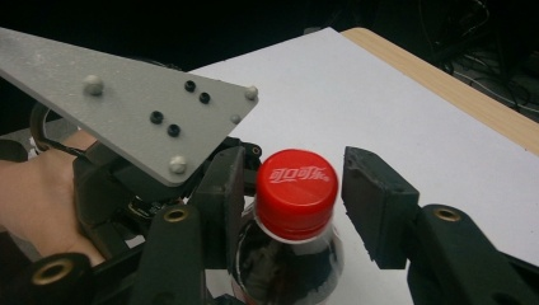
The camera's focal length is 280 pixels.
How broad is the red cap at pixel [295, 187]?

26 mm

